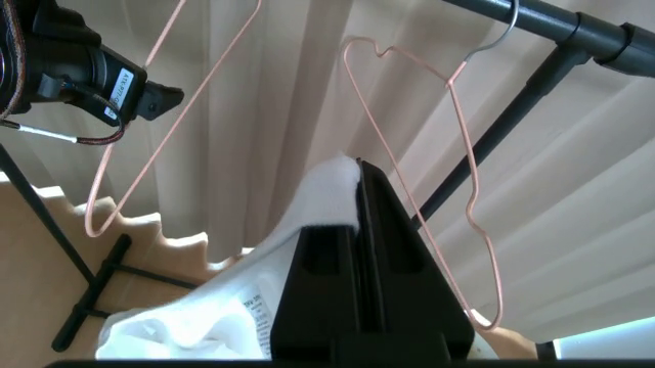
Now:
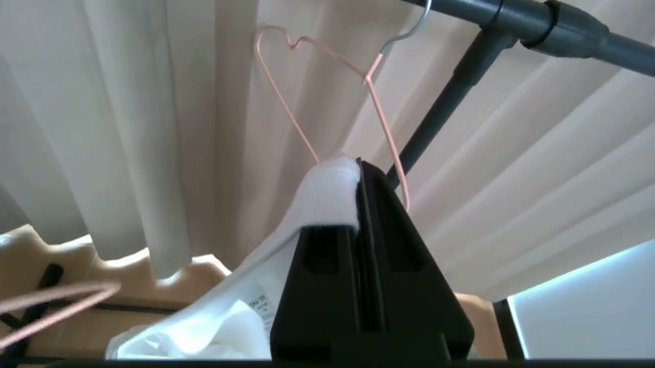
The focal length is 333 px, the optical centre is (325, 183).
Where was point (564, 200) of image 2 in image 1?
[627, 239]
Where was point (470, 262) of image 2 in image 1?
[515, 293]
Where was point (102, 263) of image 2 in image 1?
[164, 240]
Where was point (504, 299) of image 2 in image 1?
[549, 341]
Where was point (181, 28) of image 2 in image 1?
[277, 35]
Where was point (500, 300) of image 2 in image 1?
[545, 341]
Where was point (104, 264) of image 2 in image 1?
[166, 241]
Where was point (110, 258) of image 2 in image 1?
[171, 236]
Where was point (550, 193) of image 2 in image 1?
[611, 229]
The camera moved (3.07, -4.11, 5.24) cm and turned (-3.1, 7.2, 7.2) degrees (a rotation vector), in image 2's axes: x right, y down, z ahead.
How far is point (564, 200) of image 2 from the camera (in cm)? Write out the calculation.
In image 1: (627, 239)
Lens distortion: small
Without the rotation = (627, 239) rotated by (3.1, -7.2, -7.2) degrees = (560, 184)
Disparity in y = 184 - 200 = -16 px
Pixels from centre = 184 - 183 = 1 px
Depth = (focal length × move down - pixels from centre × move ahead) / disparity = (333 × (-4.11) - 1 × 5.24) / (-16) = (-1368.63 - 5.24) / (-16) = -1373.87 / (-16) = 85.9 cm
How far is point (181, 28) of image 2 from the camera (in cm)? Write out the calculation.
In image 1: (277, 35)
Lens distortion: small
Without the rotation = (277, 35) rotated by (3.1, -7.2, -7.2) degrees = (211, 18)
Disparity in x = 211 - 181 = 30 px
Pixels from centre = 211 - 325 = -114 px
Depth = (focal length × move right - pixels from centre × move ahead) / disparity = (333 × 3.07 - (-114) × 5.24) / 30 = (1022.31 - (-597.36)) / 30 = 1619.67 / 30 = 54.0 cm
